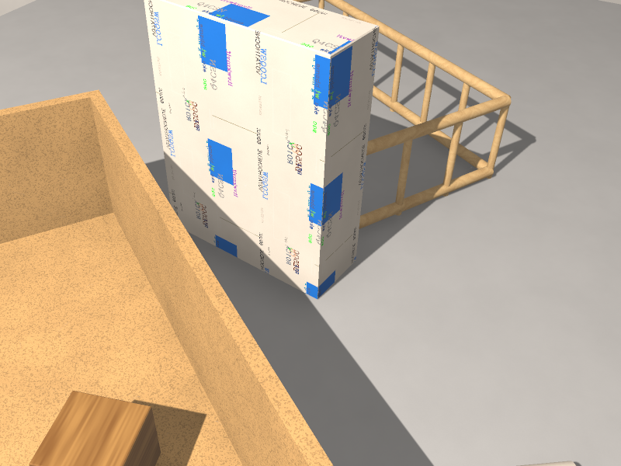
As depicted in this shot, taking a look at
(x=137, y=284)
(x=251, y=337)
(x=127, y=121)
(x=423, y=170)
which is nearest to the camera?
(x=251, y=337)

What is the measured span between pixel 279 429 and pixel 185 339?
0.171 metres

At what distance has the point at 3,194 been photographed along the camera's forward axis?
0.543m

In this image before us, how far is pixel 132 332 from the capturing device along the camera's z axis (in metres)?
0.497

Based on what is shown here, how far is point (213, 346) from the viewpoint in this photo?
39.2cm

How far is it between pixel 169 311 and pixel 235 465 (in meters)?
0.129

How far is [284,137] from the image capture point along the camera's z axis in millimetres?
459

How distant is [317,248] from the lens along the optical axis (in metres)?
0.499

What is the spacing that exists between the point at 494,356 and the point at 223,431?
0.676ft

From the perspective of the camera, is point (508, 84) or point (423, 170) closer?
point (423, 170)

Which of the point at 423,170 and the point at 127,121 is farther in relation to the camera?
the point at 127,121

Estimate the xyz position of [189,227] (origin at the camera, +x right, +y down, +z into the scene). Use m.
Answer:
(-0.107, -0.004, 0.587)

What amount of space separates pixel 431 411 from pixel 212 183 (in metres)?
0.242

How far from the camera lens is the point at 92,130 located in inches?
21.60

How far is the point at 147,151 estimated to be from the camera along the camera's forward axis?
2.267 feet

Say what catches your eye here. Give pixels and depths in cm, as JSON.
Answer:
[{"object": "box", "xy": [265, 129], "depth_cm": 46.5}]

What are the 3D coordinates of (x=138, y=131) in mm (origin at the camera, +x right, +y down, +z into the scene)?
(-186, -110, 719)

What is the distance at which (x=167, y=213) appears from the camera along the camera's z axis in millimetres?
420
